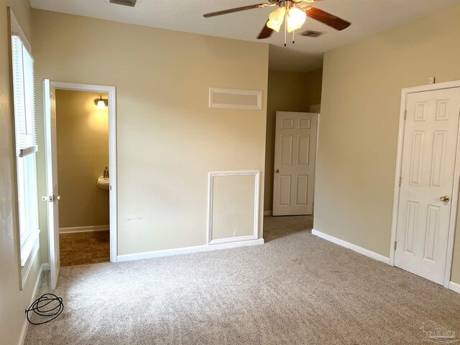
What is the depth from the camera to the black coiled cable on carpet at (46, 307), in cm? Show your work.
Opposite edges: (27, 321), (62, 297)
Actual size parallel to the image plane ≈ 35.5 cm
Apparent size = √((62 − 27)² + (321 − 297)²) = 42 px
Focal length ≈ 320 px
Depth = focal length × actual size / apparent size = 320 × 35.5 / 42 = 270.5 cm
